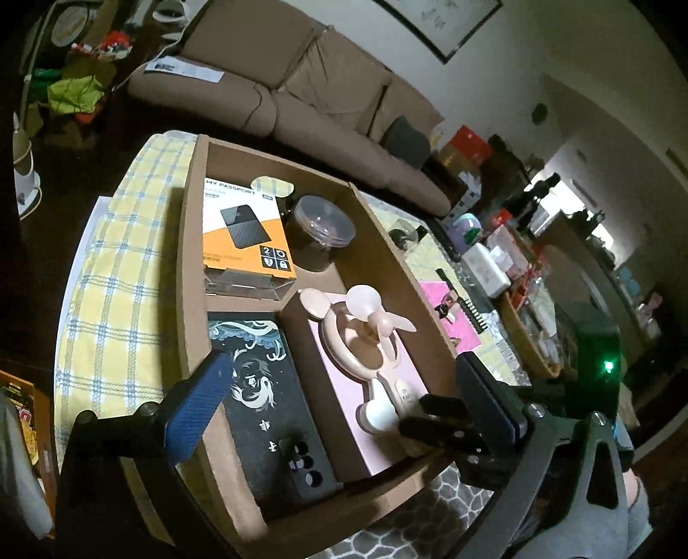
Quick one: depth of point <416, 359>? 26.3 cm.
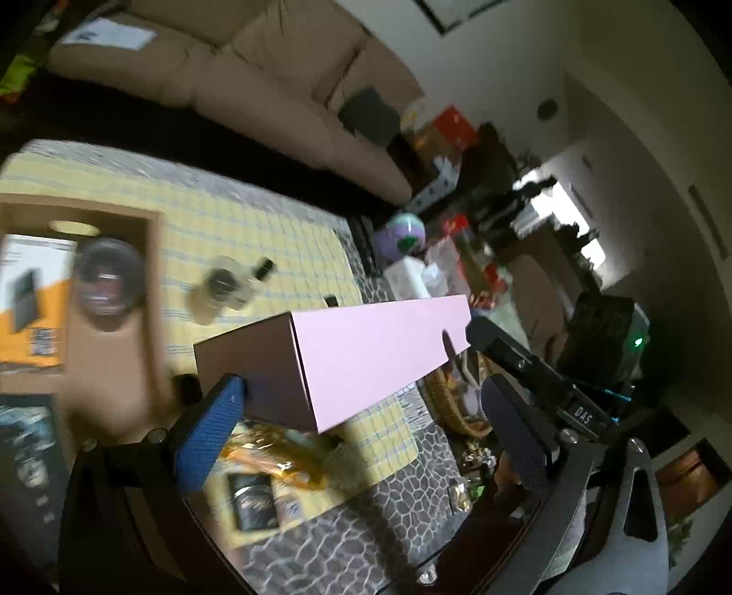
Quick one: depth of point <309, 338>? 9.3 cm.
